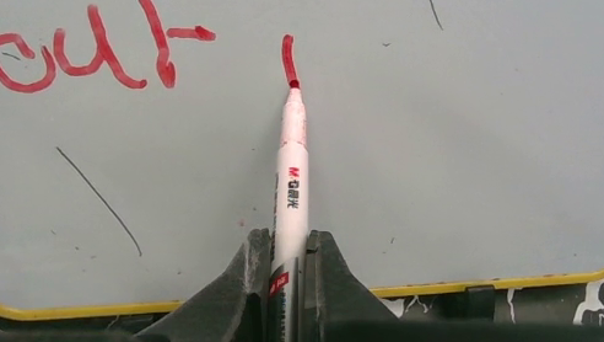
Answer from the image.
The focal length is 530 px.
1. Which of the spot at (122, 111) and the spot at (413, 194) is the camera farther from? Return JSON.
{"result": "spot at (413, 194)"}
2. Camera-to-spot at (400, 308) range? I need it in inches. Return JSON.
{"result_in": 10.3}
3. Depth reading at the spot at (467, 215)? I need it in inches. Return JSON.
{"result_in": 8.8}
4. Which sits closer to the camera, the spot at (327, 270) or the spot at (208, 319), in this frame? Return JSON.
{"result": "spot at (208, 319)"}
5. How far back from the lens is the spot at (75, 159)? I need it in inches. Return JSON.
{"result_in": 7.6}
